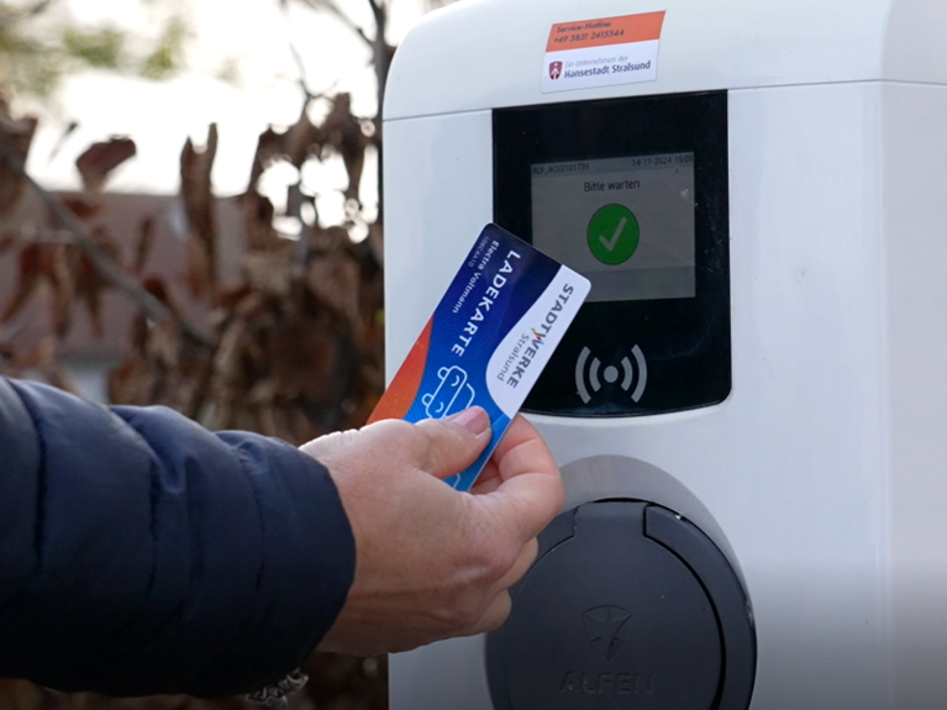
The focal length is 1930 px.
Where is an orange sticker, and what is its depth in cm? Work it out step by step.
Position in the image: (605, 31)
Endpoints: (546, 43), (663, 22)
Span in pixels = sqrt((663 - 546)^2 + (43 - 22)^2) = 119 px
Actual span ≈ 4.4 cm
Depth = focal length * actual span / span in pixels = 1930 * 4.4 / 119 = 71.4 cm
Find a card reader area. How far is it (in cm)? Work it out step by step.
Position in the image: (626, 245)
Endpoints: (601, 101), (656, 413)
Span in pixels = sqrt((656 - 601)^2 + (413 - 101)^2) = 317 px
Actual span ≈ 11.7 cm
Depth = focal length * actual span / span in pixels = 1930 * 11.7 / 317 = 71.2 cm
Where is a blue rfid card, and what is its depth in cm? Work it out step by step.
Position in the image: (488, 338)
Endpoints: (419, 420), (545, 254)
Span in pixels = sqrt((545 - 419)^2 + (420 - 254)^2) = 208 px
Actual span ≈ 7.5 cm
Depth = focal length * actual span / span in pixels = 1930 * 7.5 / 208 = 69.6 cm
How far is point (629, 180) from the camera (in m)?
0.72
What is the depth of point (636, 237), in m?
0.72
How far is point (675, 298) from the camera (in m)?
0.71
